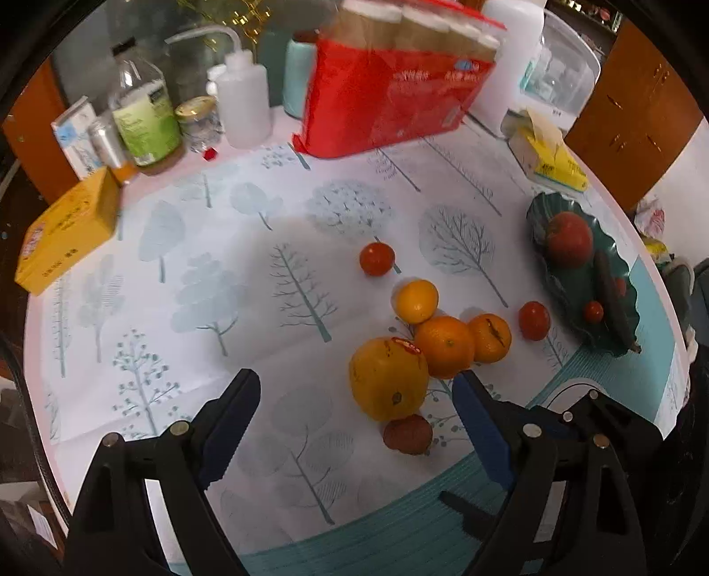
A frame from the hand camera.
what is distance between the dark green dish at 539,213 and the tissue pack at 550,155
Options: 68.1 centimeters | 31.5 centimeters | 6.7 centimeters | 14.5 centimeters
14.5 centimeters
Tell me the distance from the viewpoint to the brownish-red fruit at 408,434.
Options: 8.1 centimeters | 2.2 centimeters | 4.2 centimeters | 15.6 centimeters
15.6 centimeters
how wide the large yellow fruit at 388,379 is?
Options: 4.8 centimeters | 2.8 centimeters | 8.0 centimeters
4.8 centimeters
which one closer to camera, the dark green dish or the small yellow citrus?
Options: the dark green dish | the small yellow citrus
the small yellow citrus
Which one is deeper in the image, the red package or the tissue pack?
Options: the tissue pack | the red package
the tissue pack
I'd like the distance from the camera to the squeeze bottle.
Options: 24.0 centimeters | 7.2 centimeters | 13.1 centimeters | 43.9 centimeters
24.0 centimeters
